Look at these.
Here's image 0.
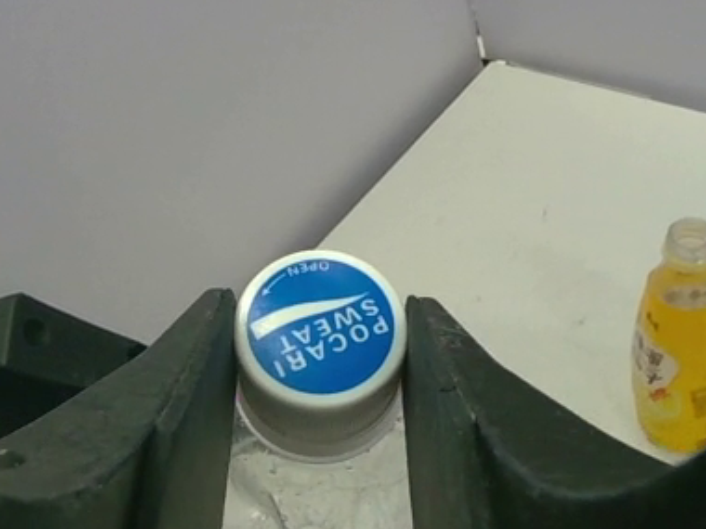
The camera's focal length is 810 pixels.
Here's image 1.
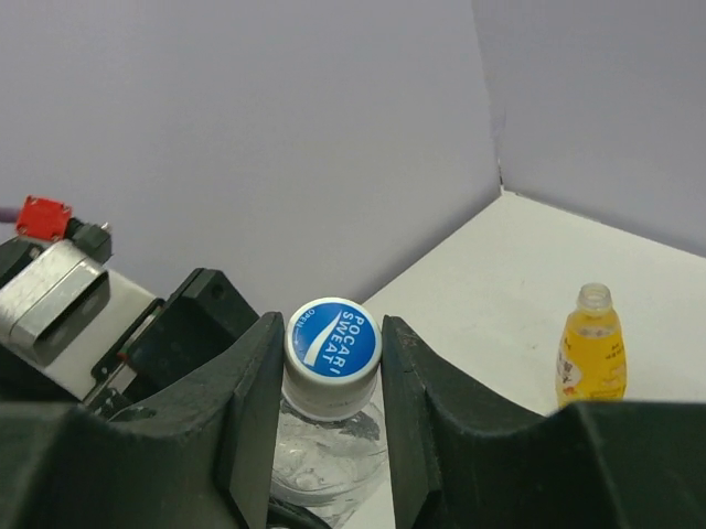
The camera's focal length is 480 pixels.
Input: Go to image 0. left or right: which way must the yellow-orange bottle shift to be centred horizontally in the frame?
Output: left
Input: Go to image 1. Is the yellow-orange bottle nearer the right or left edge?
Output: right
